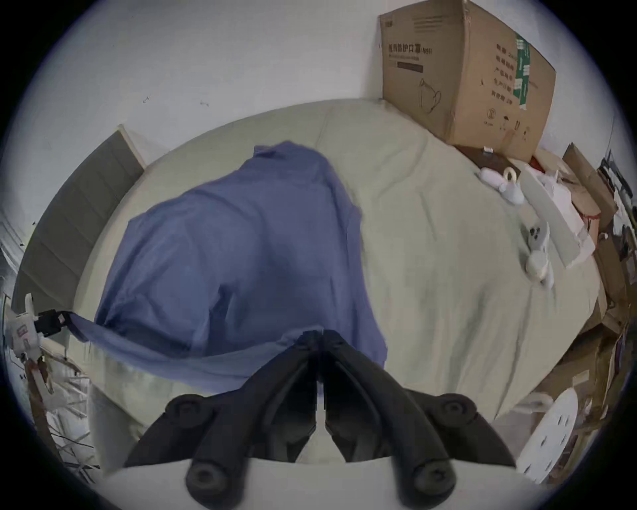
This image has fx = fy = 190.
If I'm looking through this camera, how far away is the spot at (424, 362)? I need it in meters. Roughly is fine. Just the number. 0.17
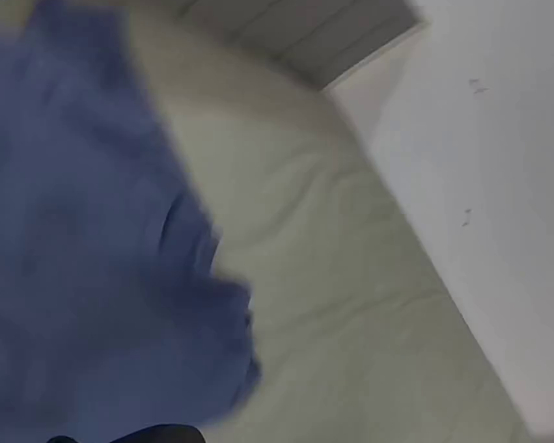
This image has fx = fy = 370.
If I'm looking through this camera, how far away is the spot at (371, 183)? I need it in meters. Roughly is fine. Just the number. 0.99
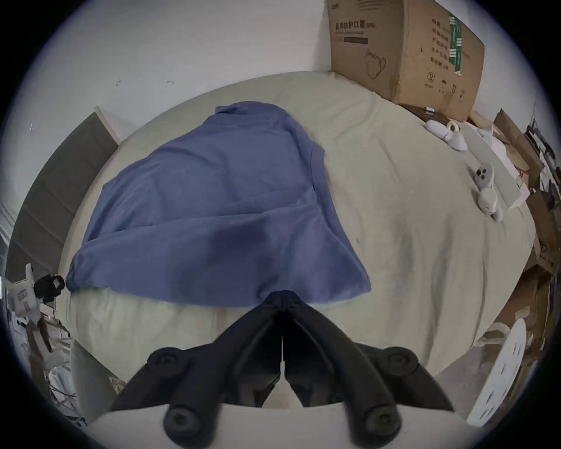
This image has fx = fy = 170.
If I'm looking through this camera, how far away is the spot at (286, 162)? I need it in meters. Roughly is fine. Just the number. 0.23
